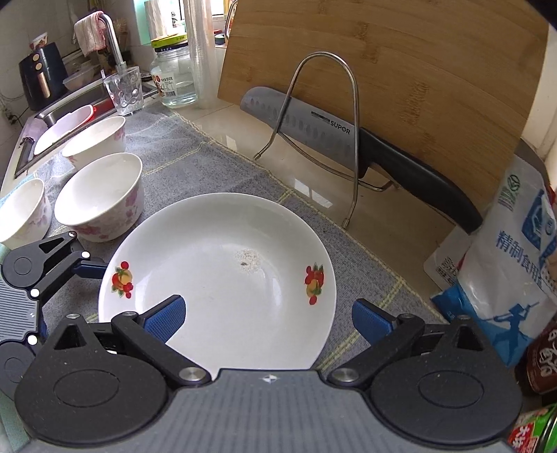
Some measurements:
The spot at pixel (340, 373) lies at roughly 5.7 centimetres from the camera.
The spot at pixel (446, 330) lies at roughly 7.4 centimetres from the camera.
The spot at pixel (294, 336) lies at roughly 16.8 centimetres from the camera.
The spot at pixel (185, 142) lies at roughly 34.4 centimetres from the camera.
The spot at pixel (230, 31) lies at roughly 26.7 centimetres from the camera.
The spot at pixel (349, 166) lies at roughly 23.4 centimetres from the camera.
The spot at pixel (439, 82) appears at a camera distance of 14.8 centimetres.
